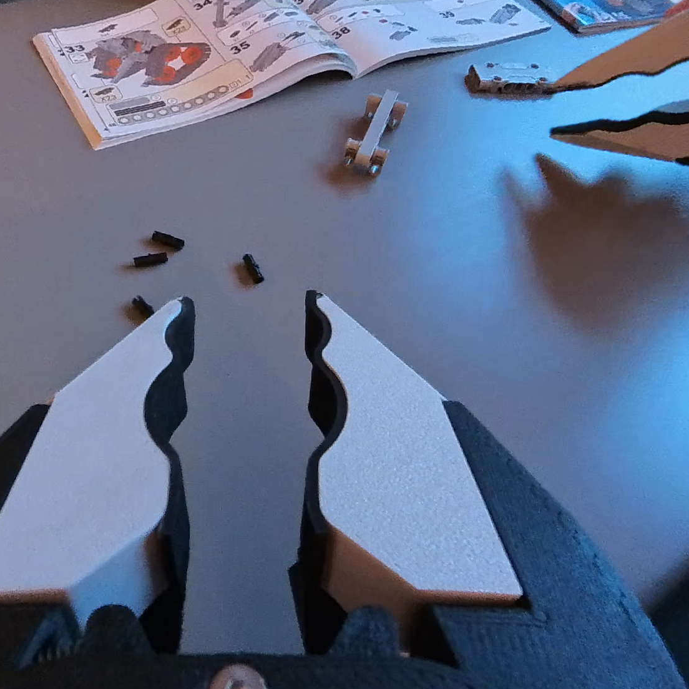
[request] What's the range from the camera to the open instruction booklet at (276, 39) in cm?
[reply] Roughly 32.1 cm
[request] What distance is the grey tabletop at (485, 347) from the camera at in cm?
[reply] Roughly 24.9 cm
[request] What distance separates the longer grey beam assembly at (375, 131) from the camera in cm?
[reply] Roughly 29.7 cm
[request] Is pixel (629, 580) or pixel (72, 39) the nearer one?
[reply] Pixel (629, 580)
